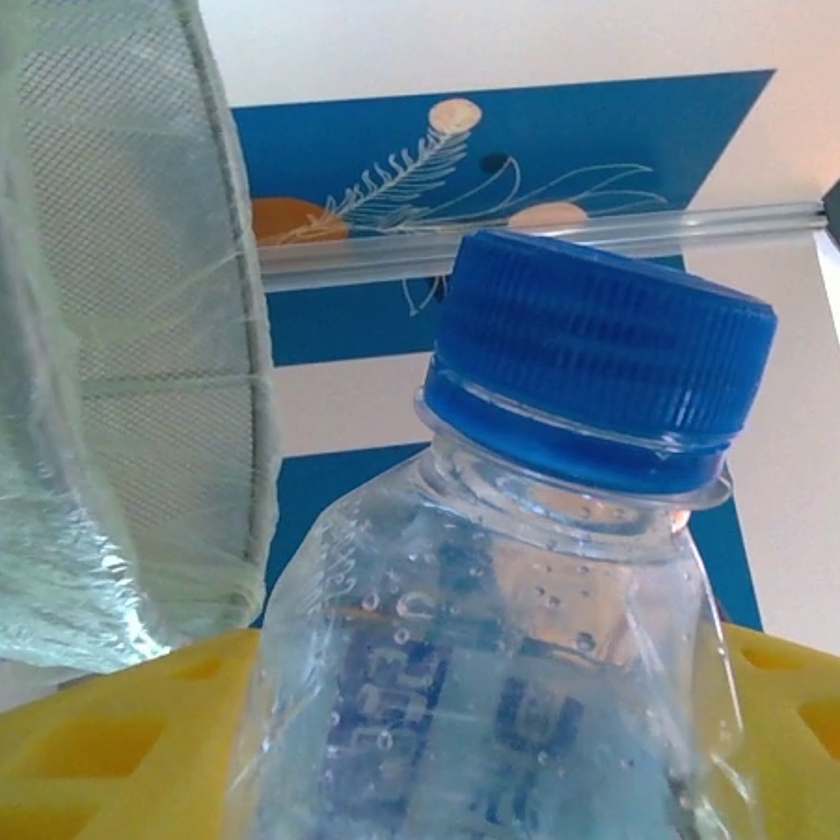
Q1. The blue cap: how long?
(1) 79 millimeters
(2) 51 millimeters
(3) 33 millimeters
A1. 3

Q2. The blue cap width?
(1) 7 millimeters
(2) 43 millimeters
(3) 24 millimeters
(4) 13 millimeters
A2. 3

